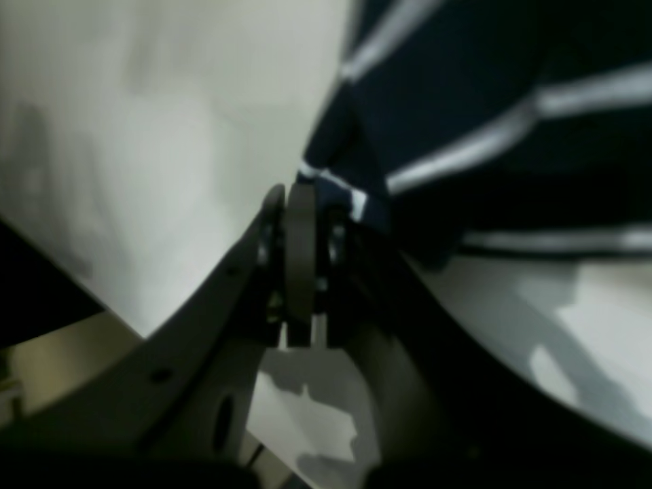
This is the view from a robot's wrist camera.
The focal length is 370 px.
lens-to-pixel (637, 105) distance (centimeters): 8.7
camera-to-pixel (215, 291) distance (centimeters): 7.5
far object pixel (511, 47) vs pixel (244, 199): pixel (244, 199)
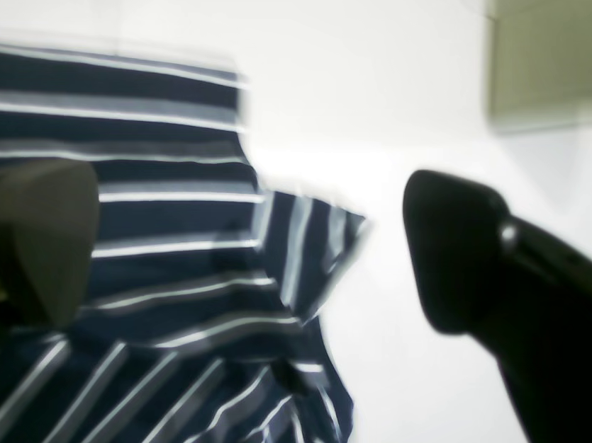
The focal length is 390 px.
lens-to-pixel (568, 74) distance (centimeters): 32.8
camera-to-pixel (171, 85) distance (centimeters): 21.4
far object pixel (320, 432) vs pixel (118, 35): pixel (320, 432)
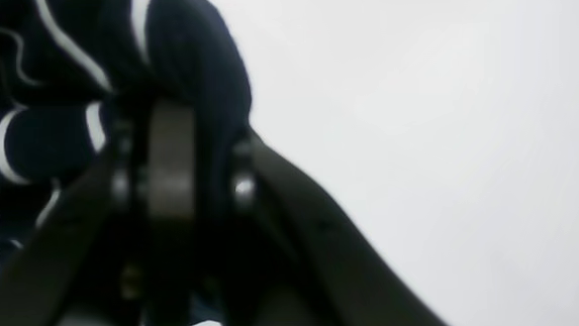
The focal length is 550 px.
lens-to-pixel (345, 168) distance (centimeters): 30.3
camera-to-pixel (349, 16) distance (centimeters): 30.2
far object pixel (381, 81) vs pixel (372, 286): pixel (381, 81)
